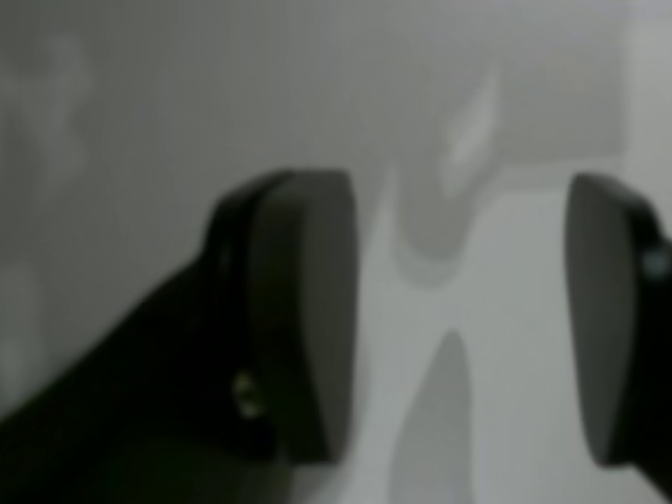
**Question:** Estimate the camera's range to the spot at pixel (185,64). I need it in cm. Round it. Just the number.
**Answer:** 15

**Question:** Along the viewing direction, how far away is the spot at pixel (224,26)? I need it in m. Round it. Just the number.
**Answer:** 0.15

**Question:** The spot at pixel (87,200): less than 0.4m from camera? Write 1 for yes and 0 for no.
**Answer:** 1

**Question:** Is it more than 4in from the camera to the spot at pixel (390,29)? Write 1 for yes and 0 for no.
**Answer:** 1

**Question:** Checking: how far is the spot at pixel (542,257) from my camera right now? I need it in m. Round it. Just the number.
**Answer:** 0.15

